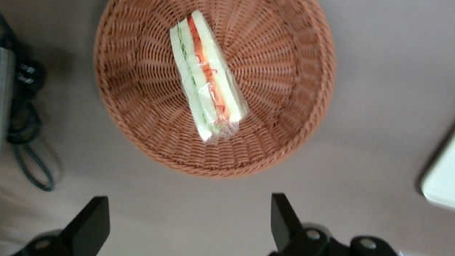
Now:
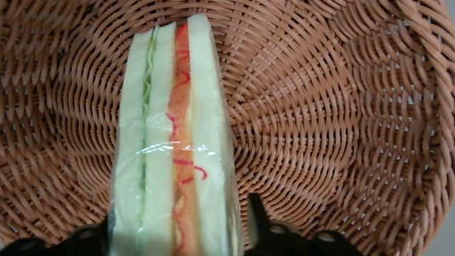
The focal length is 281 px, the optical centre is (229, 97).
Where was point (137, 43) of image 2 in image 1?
[172, 32]
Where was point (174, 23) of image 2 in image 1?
[185, 18]
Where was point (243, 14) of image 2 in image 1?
[215, 3]
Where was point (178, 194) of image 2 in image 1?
[209, 77]
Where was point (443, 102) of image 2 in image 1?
[310, 13]
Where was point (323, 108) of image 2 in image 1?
[269, 36]
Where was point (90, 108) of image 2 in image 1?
[157, 74]
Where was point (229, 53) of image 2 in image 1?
[215, 24]
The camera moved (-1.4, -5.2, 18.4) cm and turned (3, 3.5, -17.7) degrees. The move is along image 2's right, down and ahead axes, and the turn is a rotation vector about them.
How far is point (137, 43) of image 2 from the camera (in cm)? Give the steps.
Same point in image 1: (172, 32)
Lens distortion: small
Without the rotation = (172, 32) rotated by (-3, -3.5, 17.7) degrees = (175, 30)
Shift in x = 175 - 137 = 38 px
Pixels from centre = 175 - 229 = -54 px
Depth = (focal length * move right - pixels from centre * move ahead) / shift = (281 * (-1.4) - (-54) * 18.4) / 38 = (-393.4 - (-993.6)) / 38 = 600.2 / 38 = 15.8 cm
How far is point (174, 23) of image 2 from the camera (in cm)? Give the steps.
Same point in image 1: (185, 18)
Lens distortion: small
Without the rotation = (185, 18) rotated by (-3, -3.5, 17.7) degrees = (192, 21)
Shift in x = 192 - 174 = 18 px
Pixels from centre = 192 - 229 = -37 px
Depth = (focal length * move right - pixels from centre * move ahead) / shift = (281 * (-1.4) - (-37) * 18.4) / 18 = (-393.4 - (-680.8)) / 18 = 287.4 / 18 = 16.0 cm
